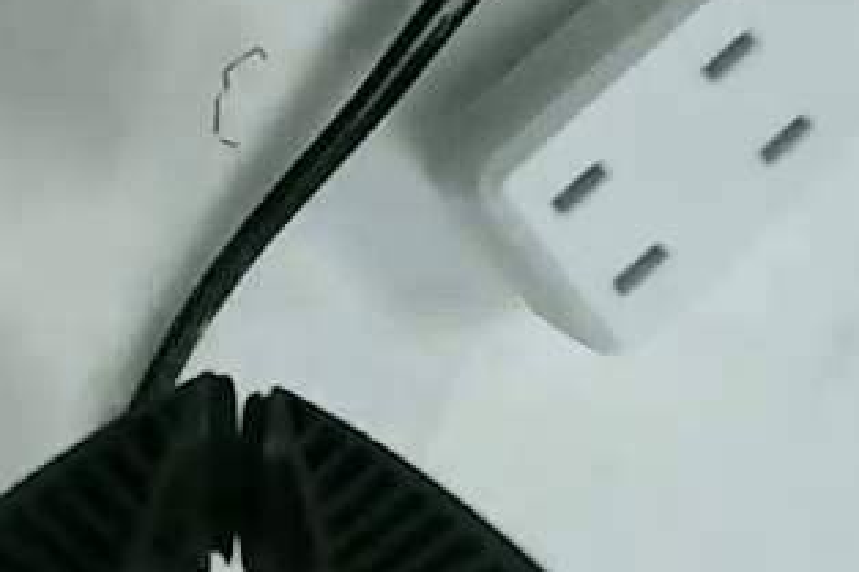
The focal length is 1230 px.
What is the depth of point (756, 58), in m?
0.130
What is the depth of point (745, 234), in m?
0.133
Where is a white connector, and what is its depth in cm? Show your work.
Pixel: (646, 143)
Edge pixels: (594, 2), (777, 213)
Apparent size = √((777 − 594)² + (213 − 2)²) = 279 px
True size ≈ 3.1 cm
Distance = focal length × true size / apparent size = 1230 × 3.1 / 279 = 13.7 cm
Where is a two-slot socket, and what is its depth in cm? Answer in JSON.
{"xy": [742, 47], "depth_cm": 12.9}
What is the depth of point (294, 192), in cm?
15.0
